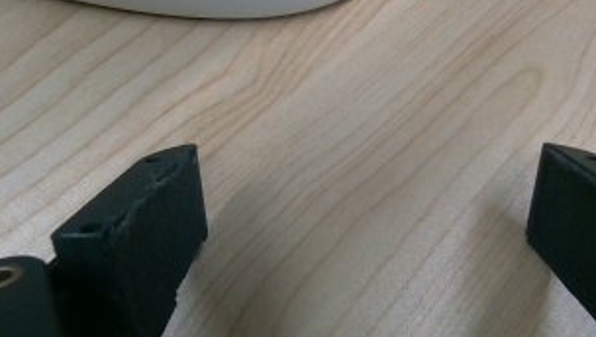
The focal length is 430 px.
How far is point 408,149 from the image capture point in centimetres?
11.1

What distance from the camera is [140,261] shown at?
6.9cm

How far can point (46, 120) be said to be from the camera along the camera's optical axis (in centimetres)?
12.4

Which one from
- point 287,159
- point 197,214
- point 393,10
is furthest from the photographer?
point 393,10

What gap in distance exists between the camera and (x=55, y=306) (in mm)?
59

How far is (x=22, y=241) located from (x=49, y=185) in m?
0.015

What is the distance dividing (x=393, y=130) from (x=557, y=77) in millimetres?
53

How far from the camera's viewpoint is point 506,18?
0.423 feet

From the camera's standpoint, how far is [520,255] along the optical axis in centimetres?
9.6

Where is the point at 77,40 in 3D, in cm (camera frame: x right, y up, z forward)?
(-6.6, 3.9, 13.6)

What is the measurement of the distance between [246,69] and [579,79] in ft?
0.319

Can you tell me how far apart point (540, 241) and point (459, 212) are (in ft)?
0.064

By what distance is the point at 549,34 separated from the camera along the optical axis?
12.5cm

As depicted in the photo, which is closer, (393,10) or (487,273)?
(487,273)

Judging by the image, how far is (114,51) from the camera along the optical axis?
0.436ft

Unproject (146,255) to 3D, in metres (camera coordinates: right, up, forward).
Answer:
(-0.024, -0.014, 0.071)

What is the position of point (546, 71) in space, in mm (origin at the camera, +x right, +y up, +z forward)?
(73, 29, 119)

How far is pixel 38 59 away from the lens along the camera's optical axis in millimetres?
133

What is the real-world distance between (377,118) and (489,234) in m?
0.042

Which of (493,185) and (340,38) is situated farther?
(340,38)

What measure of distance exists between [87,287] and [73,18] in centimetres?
10.5

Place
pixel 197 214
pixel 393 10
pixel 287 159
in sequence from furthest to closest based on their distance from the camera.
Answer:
pixel 393 10 > pixel 287 159 > pixel 197 214
